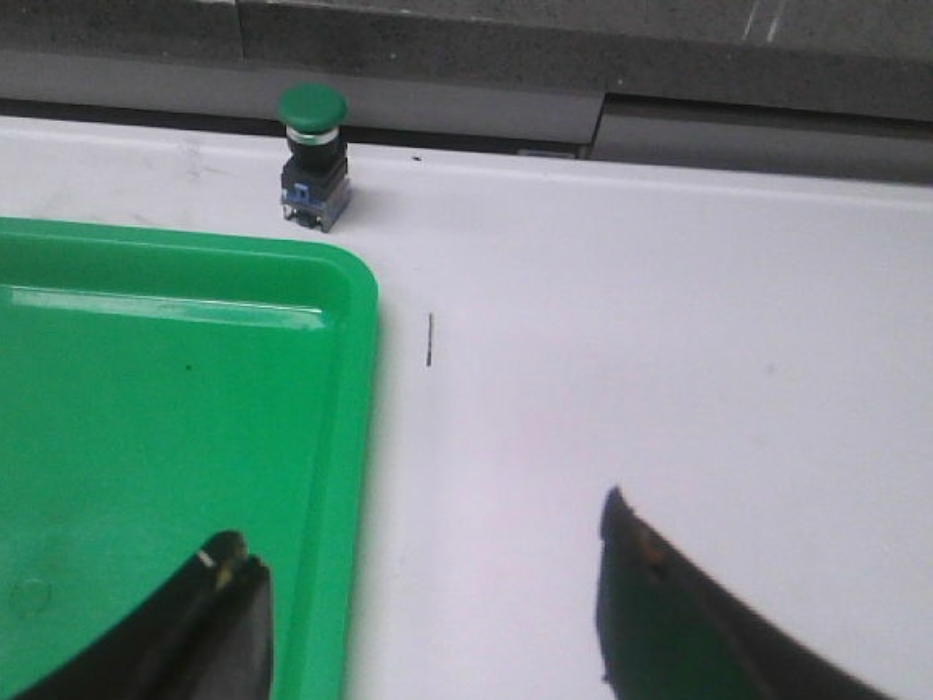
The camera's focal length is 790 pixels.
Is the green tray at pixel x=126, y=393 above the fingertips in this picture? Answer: Yes.
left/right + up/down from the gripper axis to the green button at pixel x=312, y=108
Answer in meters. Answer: Left: 0.059 m, up: 0.051 m.
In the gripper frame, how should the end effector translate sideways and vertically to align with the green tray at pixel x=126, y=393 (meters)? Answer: Left: 0.146 m, down: 0.078 m.
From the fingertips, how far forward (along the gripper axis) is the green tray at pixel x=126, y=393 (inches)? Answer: Roughly 10.3 in.
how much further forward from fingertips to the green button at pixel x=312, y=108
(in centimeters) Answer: Roughly 34.8 cm.
